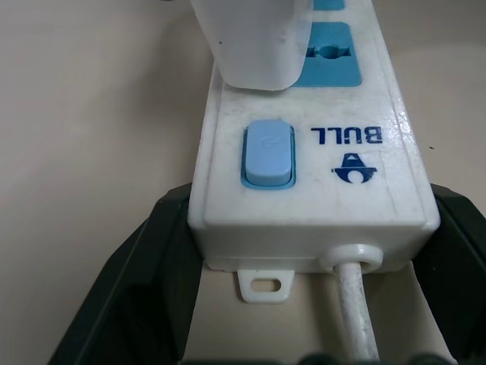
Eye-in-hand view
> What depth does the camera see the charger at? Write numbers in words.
seven centimetres
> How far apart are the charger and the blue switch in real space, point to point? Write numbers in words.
three centimetres
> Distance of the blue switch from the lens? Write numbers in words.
eight centimetres
